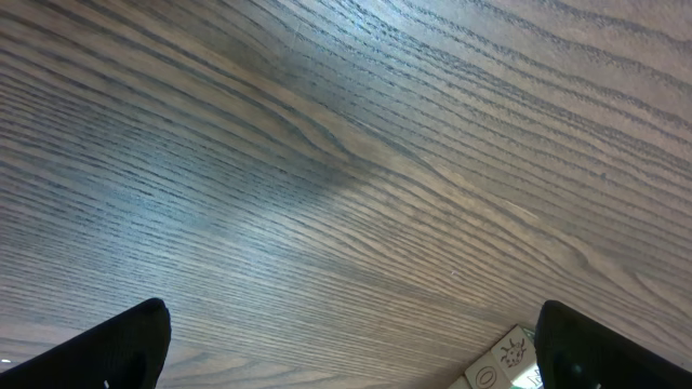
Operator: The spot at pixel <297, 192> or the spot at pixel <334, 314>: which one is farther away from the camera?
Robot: spot at pixel <334, 314>
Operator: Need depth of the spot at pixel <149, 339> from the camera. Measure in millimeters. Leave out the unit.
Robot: 85
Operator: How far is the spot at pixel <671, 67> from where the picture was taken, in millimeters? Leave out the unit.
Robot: 174
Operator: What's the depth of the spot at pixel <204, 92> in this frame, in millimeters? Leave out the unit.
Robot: 135
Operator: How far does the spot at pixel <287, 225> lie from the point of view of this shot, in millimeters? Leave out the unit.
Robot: 174
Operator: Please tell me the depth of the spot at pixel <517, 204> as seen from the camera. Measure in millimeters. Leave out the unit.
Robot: 200
